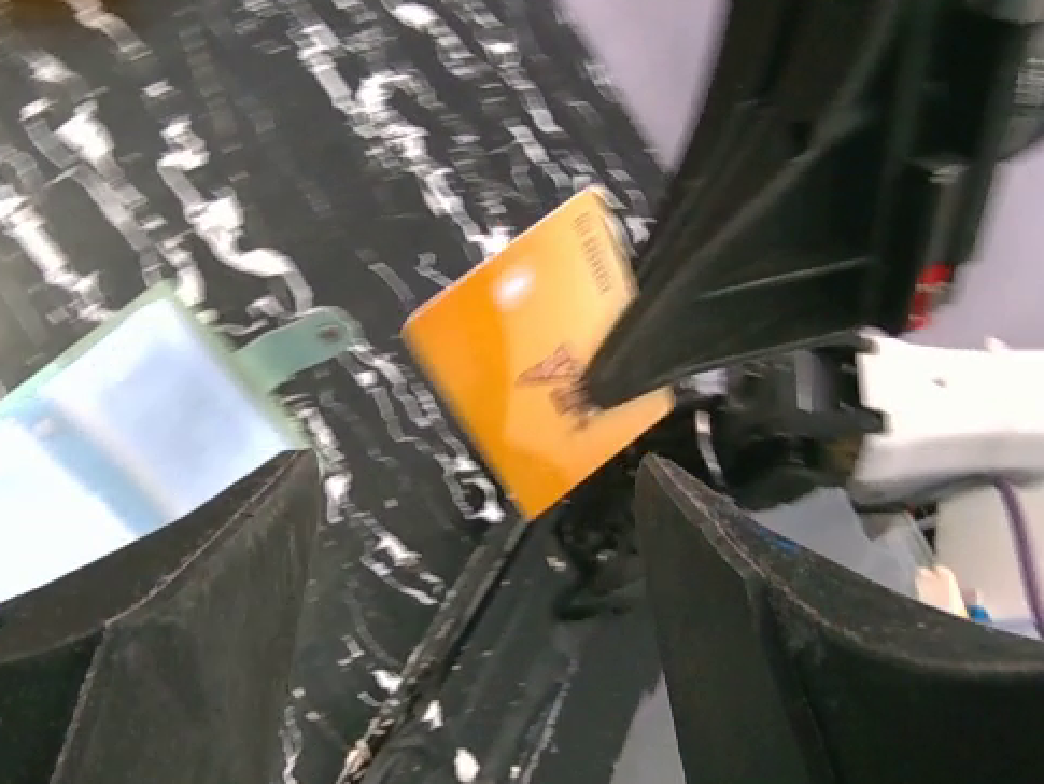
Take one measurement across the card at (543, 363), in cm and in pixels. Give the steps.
Real span ≈ 5.1 cm
Edges: (459, 423), (625, 307)
Span in the image = √((625 − 459)² + (423 − 307)²) = 203 px
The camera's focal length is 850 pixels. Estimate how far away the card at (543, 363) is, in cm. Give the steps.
Depth = focal length × real span ÷ span in the image = 850 × 5.1 ÷ 203 = 21.4 cm
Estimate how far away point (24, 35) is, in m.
0.327
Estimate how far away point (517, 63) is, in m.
0.578
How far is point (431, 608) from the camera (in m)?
0.388
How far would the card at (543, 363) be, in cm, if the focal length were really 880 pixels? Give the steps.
Depth = focal length × real span ÷ span in the image = 880 × 5.1 ÷ 203 = 22.1 cm
